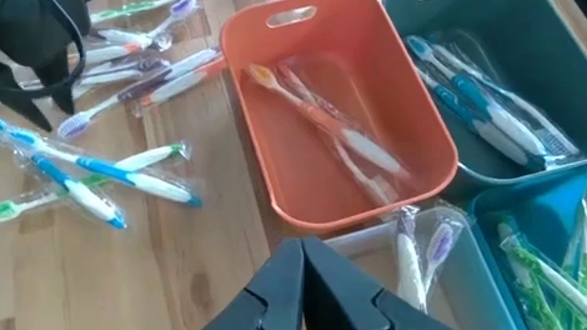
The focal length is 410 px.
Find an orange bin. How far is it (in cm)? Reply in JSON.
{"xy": [357, 69], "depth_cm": 40.5}
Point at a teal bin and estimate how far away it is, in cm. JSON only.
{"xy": [497, 13], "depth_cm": 39.8}
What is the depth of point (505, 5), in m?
0.389
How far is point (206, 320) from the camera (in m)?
0.335
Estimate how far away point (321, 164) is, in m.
0.373
